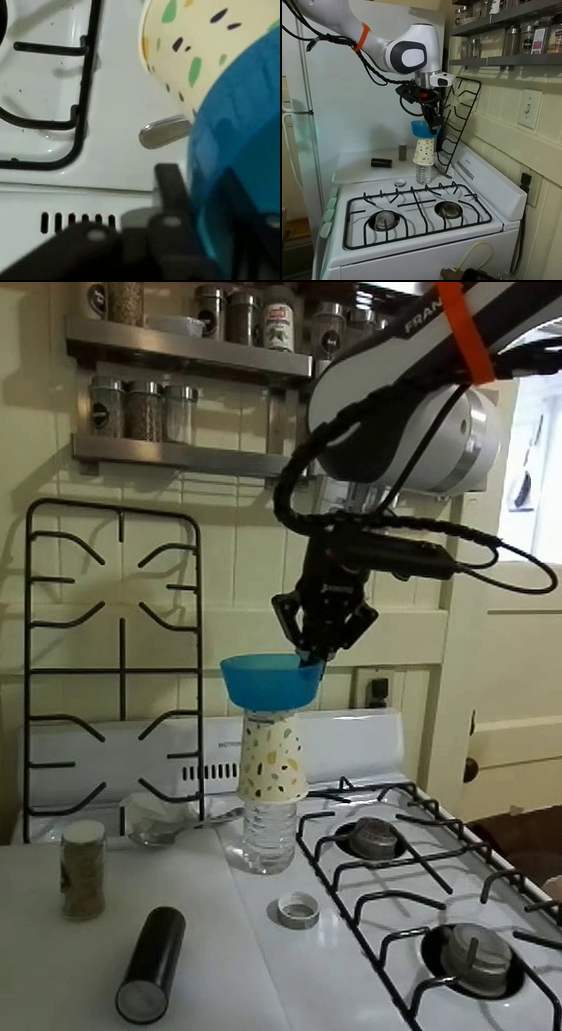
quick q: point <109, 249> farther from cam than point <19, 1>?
No.

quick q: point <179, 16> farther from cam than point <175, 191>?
Yes.

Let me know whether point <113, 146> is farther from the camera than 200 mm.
Yes.

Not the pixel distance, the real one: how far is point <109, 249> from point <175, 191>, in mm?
Roughly 38 mm.

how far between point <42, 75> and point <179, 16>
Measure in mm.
Roughly 190 mm.

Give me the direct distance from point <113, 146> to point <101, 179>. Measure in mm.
Roughly 32 mm.

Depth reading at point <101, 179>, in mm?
Roughly 443 mm.

